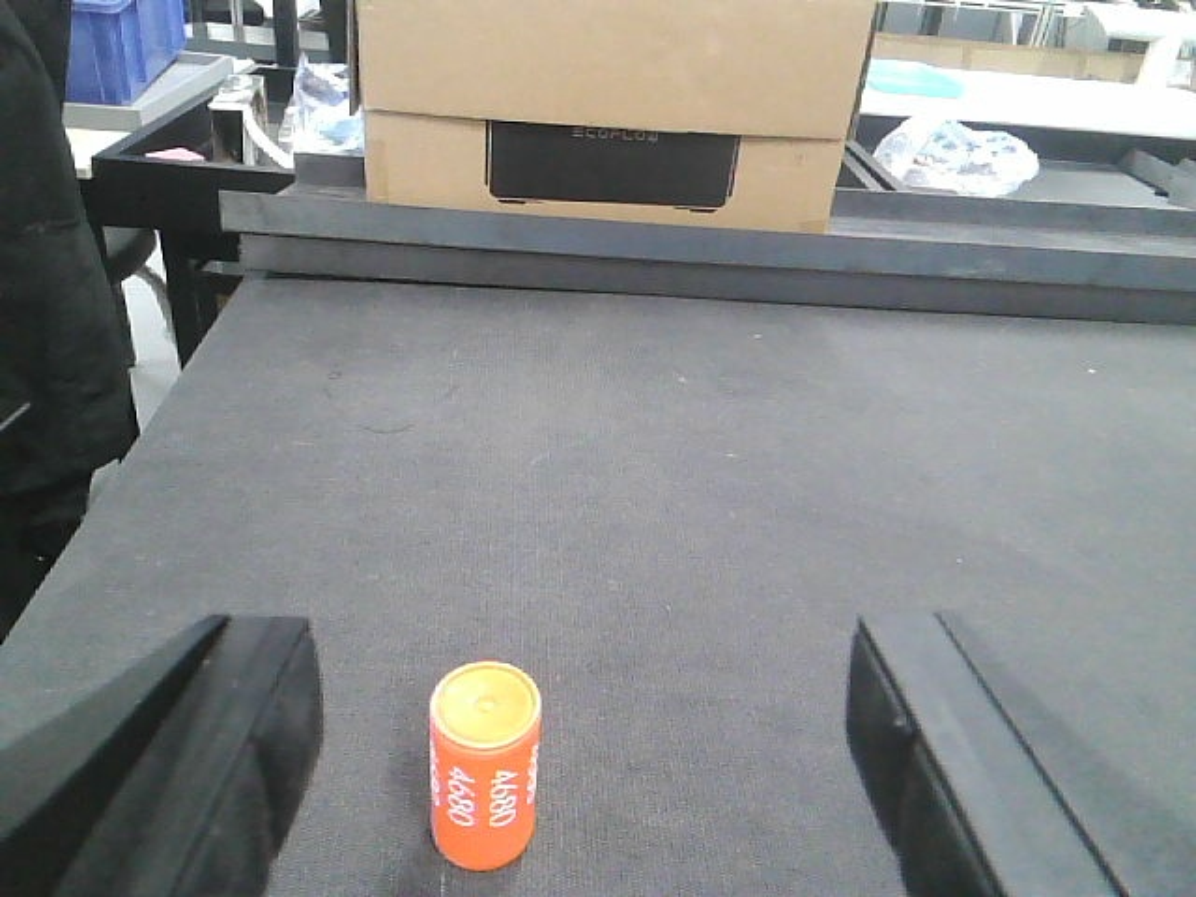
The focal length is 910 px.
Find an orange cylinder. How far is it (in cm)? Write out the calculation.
Pixel: (483, 714)
Endpoints: (430, 766), (537, 766)
Apparent size = 537 - 430 = 107 px
Physical size ≈ 4.3 cm
Distance = focal length * physical size / apparent size = 910 * 4.3 / 107 = 36.6 cm
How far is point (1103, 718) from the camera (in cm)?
49.6
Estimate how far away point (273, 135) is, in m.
1.45
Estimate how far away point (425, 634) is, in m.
0.51
